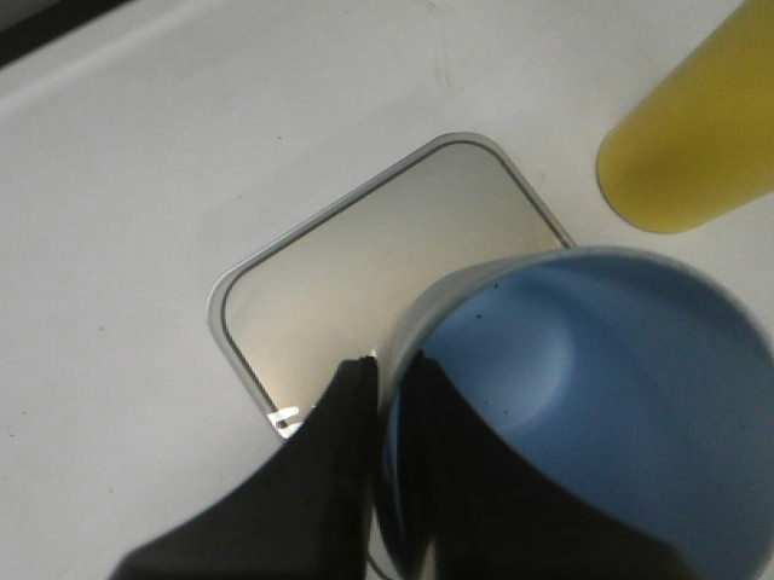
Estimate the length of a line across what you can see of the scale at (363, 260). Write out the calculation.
Physical span ≈ 14.0 cm
Opposite edges: (235, 369), (522, 176)
Apparent span = √((522 - 235)² + (369 - 176)²) = 346 px
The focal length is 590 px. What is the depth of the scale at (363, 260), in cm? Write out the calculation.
Distance = focal length · physical span / apparent span = 590 · 14.0 / 346 = 23.9 cm
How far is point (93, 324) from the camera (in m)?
0.262
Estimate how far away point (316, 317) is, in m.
0.230
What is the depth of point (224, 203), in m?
0.277
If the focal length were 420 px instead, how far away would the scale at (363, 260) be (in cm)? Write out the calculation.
Distance = focal length · physical span / apparent span = 420 · 14.0 / 346 = 17.0 cm
